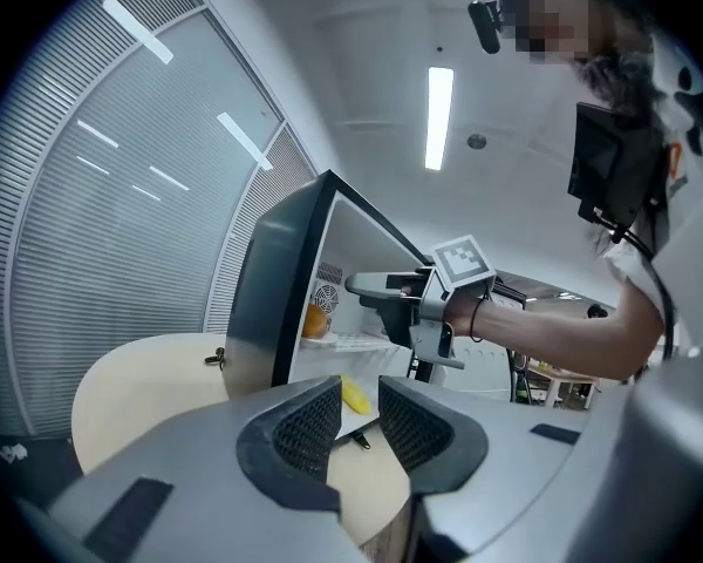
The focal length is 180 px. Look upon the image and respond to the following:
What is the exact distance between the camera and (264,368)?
20.8cm

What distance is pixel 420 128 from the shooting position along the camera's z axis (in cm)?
181.6

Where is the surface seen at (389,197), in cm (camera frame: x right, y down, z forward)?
(66.0, -148.2, 291.4)

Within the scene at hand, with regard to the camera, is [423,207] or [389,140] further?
[423,207]

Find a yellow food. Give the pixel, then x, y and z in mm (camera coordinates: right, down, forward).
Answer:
(355, 394), at (8, 273, 381)

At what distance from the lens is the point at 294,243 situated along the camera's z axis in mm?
224

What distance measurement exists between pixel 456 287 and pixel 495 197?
3484mm

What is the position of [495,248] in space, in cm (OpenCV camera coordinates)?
(223.6, -54.1, 227.6)

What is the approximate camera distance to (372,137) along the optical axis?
2177mm

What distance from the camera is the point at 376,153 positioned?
2.445 meters

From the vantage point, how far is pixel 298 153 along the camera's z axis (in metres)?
1.468

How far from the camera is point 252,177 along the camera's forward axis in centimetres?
108.1

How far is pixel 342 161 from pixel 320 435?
2.878 m

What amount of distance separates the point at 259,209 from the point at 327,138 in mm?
1407

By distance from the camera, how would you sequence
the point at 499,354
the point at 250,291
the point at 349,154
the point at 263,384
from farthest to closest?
the point at 349,154, the point at 499,354, the point at 250,291, the point at 263,384

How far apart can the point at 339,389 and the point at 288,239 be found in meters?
0.207

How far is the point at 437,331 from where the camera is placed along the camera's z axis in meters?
0.191

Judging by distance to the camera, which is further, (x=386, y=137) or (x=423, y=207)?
(x=423, y=207)
